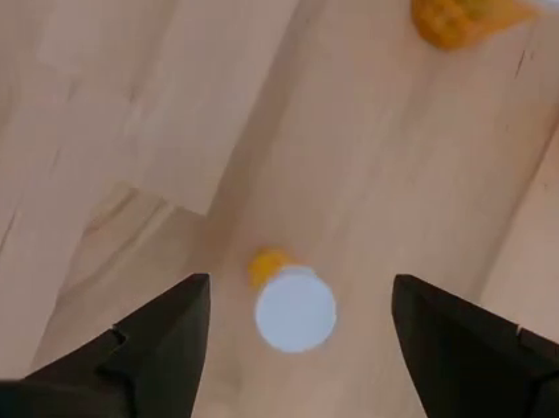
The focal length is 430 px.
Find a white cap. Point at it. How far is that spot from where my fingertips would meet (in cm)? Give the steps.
Where the fingertips would meet: at (308, 291), depth ≈ 10.9 cm
White cap: at (297, 306), depth ≈ 13.7 cm
Forward = object depth - fingertip depth = 13.7 - 10.9 = 2.8 cm
Right of the fingertips ≈ -0.1 cm
Down from the fingertips ≈ 0.9 cm
Straight-line distance = sqrt(forward^2 + right^2 + down^2) = sqrt(2.8^2 + (-0.1)^2 + 0.9^2) = 2.9 cm
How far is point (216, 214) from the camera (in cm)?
19.3
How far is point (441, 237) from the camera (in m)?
0.21
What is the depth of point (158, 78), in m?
0.18
